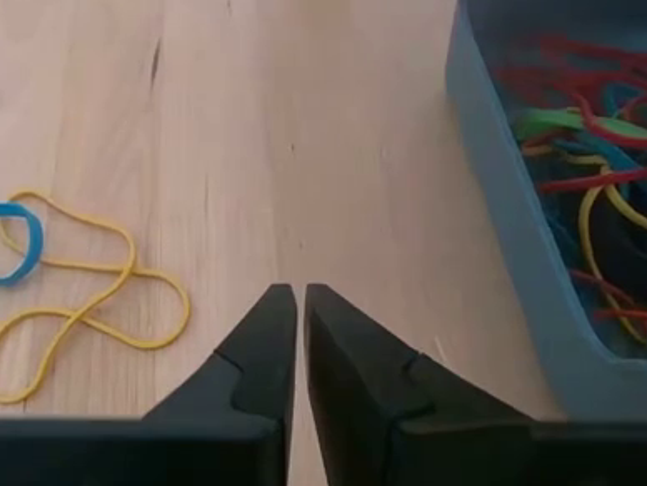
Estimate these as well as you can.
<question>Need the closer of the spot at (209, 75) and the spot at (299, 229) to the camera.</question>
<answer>The spot at (299, 229) sits closer.</answer>
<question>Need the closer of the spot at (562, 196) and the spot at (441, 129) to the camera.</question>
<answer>The spot at (562, 196) sits closer.</answer>
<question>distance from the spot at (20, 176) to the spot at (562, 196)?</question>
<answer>Roughly 21.9 centimetres.</answer>
